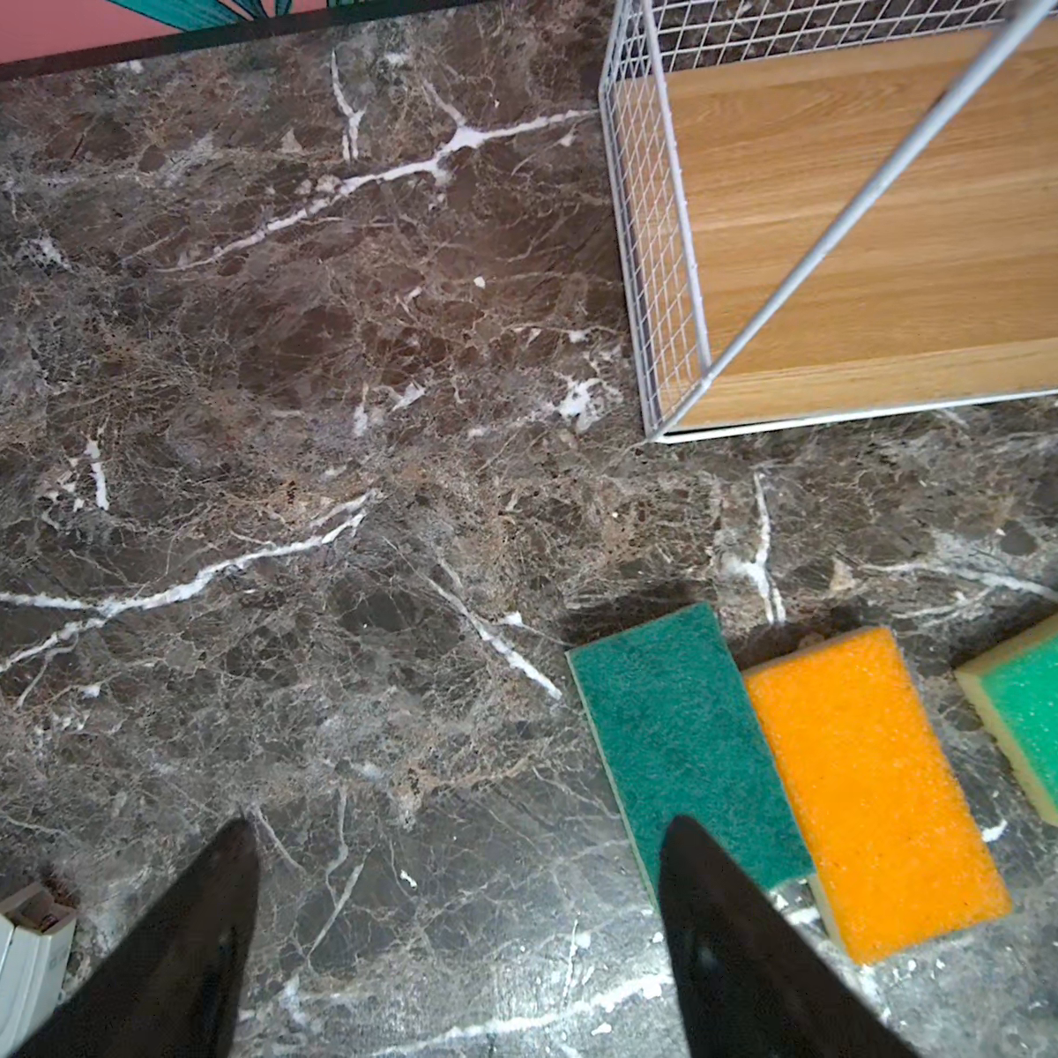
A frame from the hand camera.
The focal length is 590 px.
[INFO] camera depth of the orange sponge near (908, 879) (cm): 25
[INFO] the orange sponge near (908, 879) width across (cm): 7
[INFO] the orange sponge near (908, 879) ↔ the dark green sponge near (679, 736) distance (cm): 11
